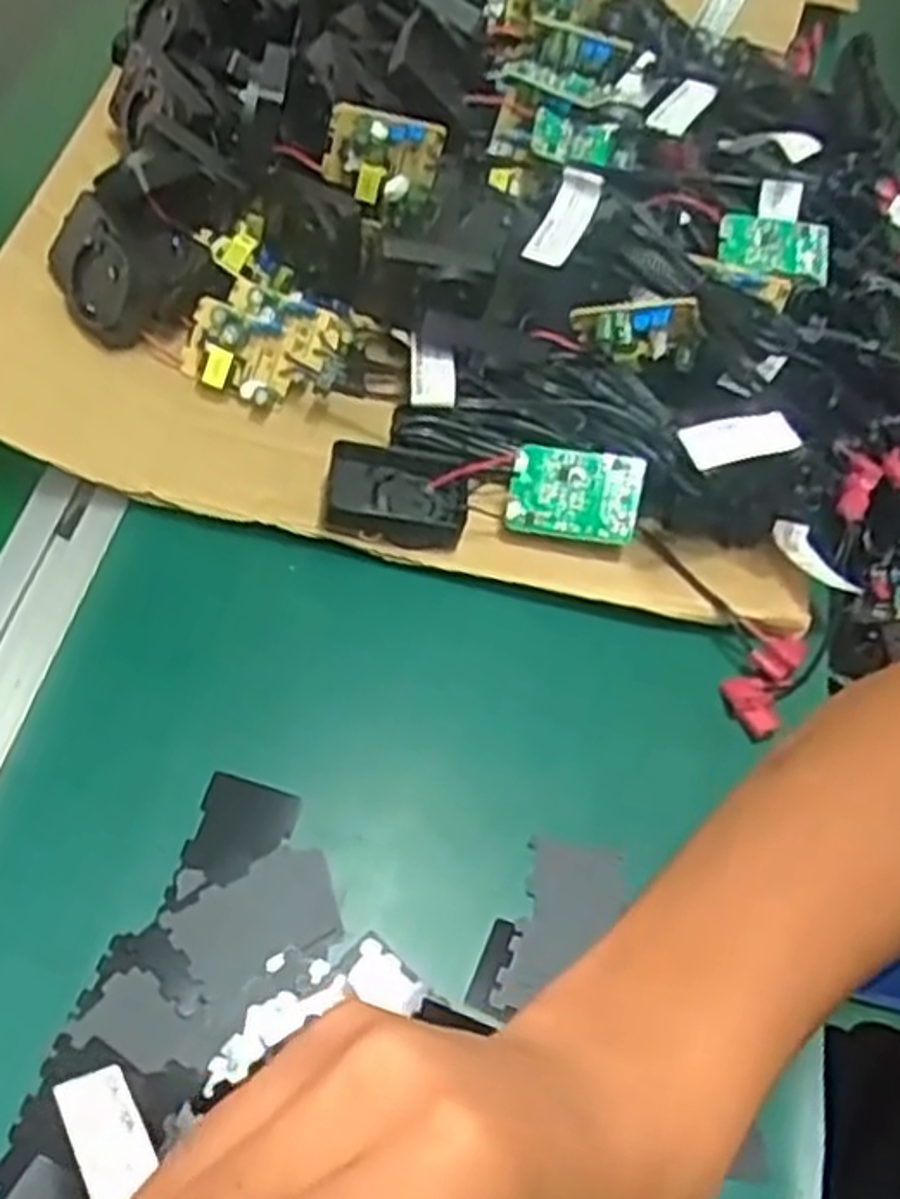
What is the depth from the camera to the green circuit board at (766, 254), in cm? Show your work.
Edges: (717, 242), (829, 258)
Real size parallel to the image plane ≈ 5.2 cm
Size in the image = √((829 - 717)² + (258 - 242)²) = 113 px
Focal length ≈ 1090 px
Depth = focal length × real size / size in the image = 1090 × 5.2 / 113 = 50.2 cm
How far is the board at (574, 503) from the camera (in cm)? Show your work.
Edges: (507, 486), (640, 505)
Real size parallel to the image plane ≈ 5.6 cm
Size in the image = √((640 - 507)² + (505 - 486)²) = 134 px
Depth = focal length × real size / size in the image = 1090 × 5.6 / 134 = 45.6 cm
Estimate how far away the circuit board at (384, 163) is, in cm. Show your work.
Edges: (326, 147), (436, 174)
Real size parallel to the image plane ≈ 5.2 cm
Size in the image = √((436 - 326)² + (174 - 147)²) = 113 px
Depth = focal length × real size / size in the image = 1090 × 5.2 / 113 = 50.2 cm
